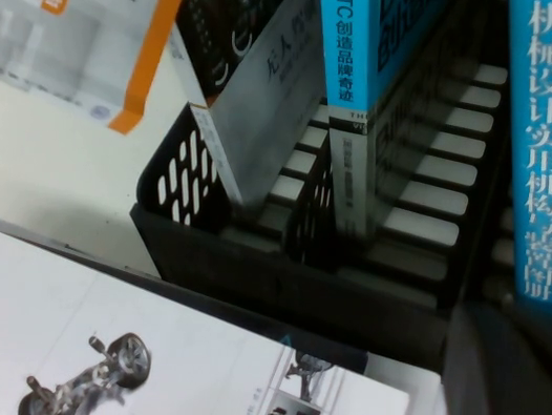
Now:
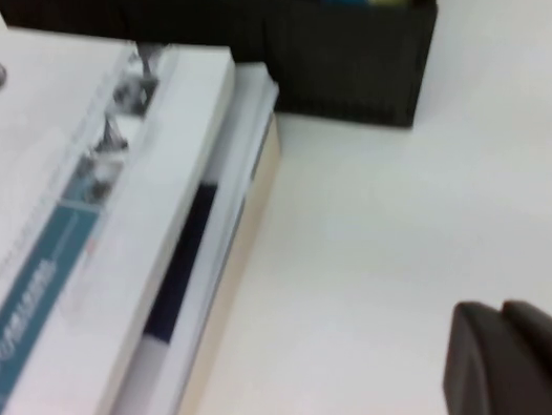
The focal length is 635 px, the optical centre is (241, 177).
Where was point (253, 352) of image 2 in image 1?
out of view
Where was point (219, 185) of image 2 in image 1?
out of view
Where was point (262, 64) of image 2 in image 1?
[436, 368]
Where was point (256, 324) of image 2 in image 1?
out of view
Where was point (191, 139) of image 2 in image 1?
out of view
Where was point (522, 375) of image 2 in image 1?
on the gripper
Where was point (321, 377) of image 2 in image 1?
out of view
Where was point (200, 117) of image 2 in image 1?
out of view
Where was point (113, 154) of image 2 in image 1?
out of view
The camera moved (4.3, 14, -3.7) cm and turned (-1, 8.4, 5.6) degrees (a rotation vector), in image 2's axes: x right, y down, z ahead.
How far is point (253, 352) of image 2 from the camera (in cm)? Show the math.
In image 1: out of view, so can't triangulate
Depth: about 31.2 cm
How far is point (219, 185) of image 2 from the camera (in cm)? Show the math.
In image 1: out of view, so can't triangulate
Depth: about 31.3 cm
